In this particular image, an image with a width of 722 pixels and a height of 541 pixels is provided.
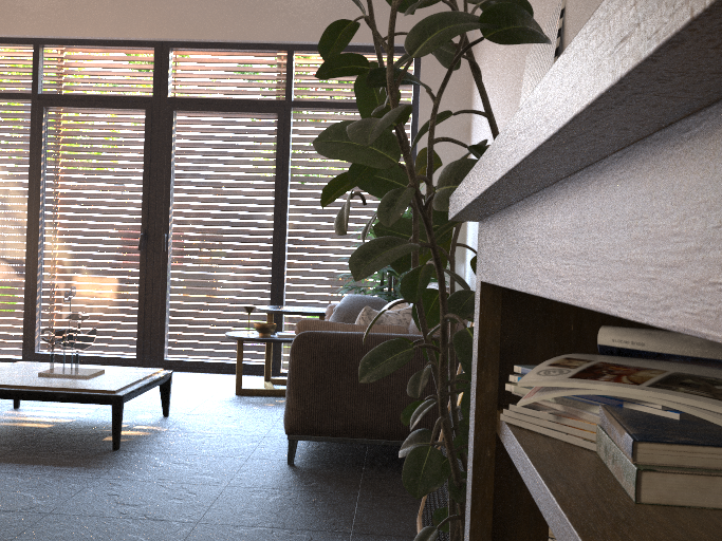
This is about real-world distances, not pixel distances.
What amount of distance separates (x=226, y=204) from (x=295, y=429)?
3914mm

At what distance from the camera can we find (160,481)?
14.0ft

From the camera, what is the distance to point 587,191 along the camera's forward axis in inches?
24.5

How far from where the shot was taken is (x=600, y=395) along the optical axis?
3.77 ft

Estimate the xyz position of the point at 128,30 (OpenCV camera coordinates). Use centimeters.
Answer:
(-203, -210, 811)

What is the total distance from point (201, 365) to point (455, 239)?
20.1 feet

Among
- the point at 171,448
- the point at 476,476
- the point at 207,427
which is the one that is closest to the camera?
the point at 476,476

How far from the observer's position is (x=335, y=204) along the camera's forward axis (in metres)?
8.23

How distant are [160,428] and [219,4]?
13.5 ft

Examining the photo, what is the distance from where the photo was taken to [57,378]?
527 centimetres

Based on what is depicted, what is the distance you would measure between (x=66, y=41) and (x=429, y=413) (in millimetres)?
5398

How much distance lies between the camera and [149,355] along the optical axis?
8247 mm

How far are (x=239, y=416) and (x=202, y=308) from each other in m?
2.39

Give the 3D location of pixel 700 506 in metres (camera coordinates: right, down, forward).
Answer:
(0.31, 0.22, 0.88)

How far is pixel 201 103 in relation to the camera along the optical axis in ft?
26.9

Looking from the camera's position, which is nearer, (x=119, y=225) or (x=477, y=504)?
(x=477, y=504)

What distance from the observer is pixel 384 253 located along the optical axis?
5.50ft

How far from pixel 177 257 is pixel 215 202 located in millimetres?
598

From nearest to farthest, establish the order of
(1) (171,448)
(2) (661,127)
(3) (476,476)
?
(2) (661,127)
(3) (476,476)
(1) (171,448)

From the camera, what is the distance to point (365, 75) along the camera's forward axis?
2704 mm

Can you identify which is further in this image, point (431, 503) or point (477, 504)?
point (431, 503)

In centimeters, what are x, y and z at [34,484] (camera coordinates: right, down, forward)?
(-145, 95, 411)

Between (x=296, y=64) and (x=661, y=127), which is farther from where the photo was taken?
(x=296, y=64)
